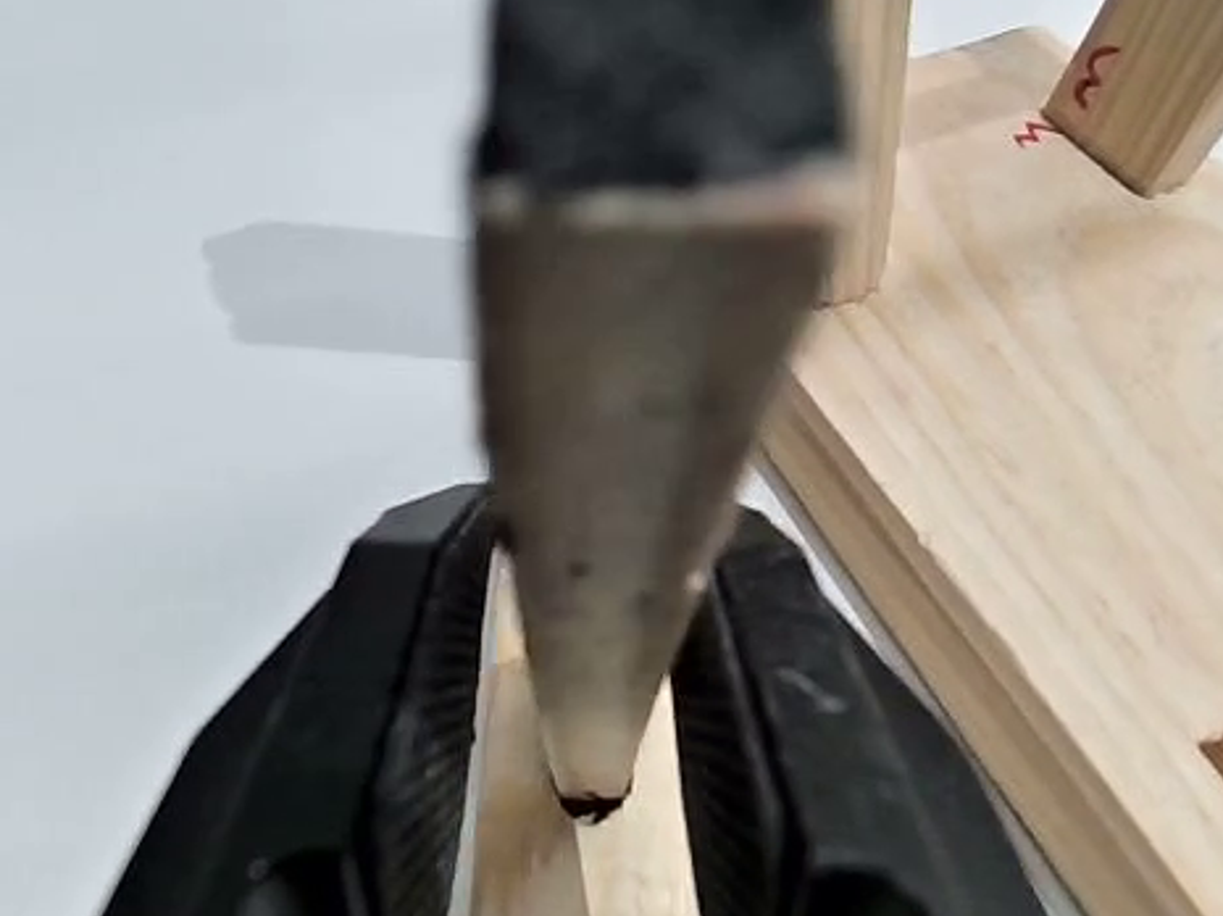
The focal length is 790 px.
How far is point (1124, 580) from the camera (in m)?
0.141
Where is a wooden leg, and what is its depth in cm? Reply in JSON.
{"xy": [645, 361], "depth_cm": 3.8}
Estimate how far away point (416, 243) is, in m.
0.214
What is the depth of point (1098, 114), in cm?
19.2
